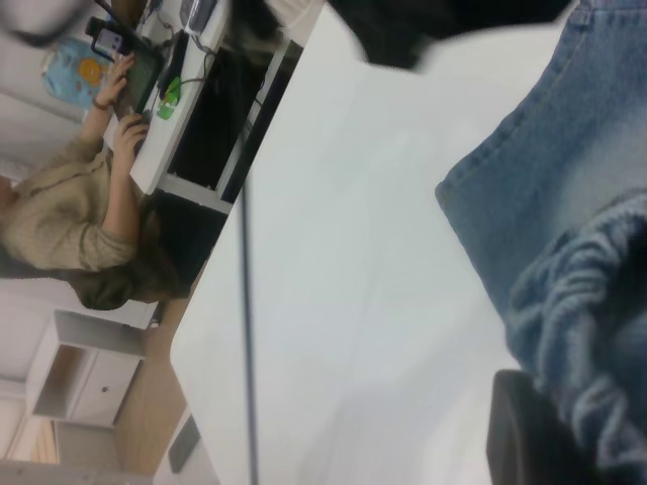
Query: From this vantage point, how far off is the person @ 92,232?
Result: 174.4 cm
Query: Give me the range from the camera to the spot at 187,33.
Result: 157.2 cm
Query: Is the spot at 153,53 at less than 300 cm from the camera? (yes/no)
Result: yes
Query: Estimate depth: the spot at 506,462.
Result: 11.3 cm
Query: Determine whether the spot at 312,249 or the spot at 89,427 is closer to the camera.
Result: the spot at 312,249
